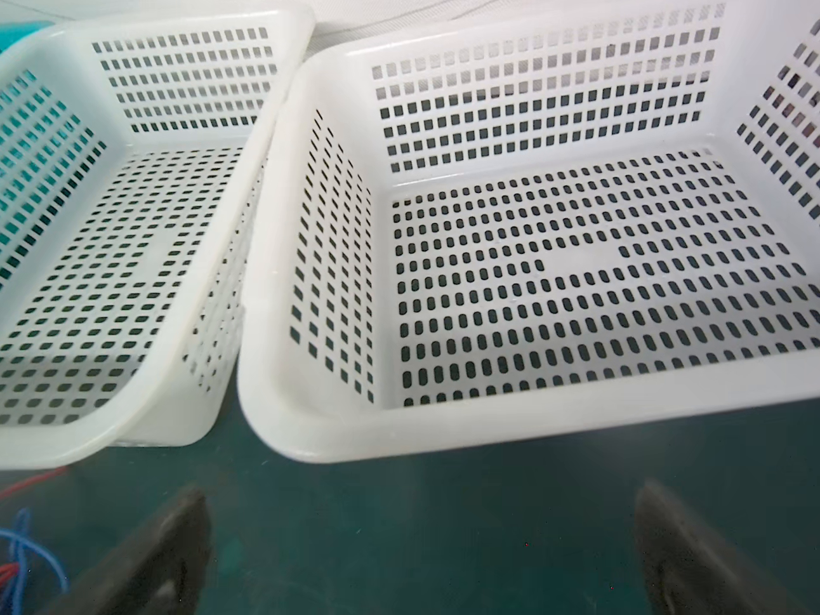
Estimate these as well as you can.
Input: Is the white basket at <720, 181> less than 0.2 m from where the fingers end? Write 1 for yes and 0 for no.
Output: 0
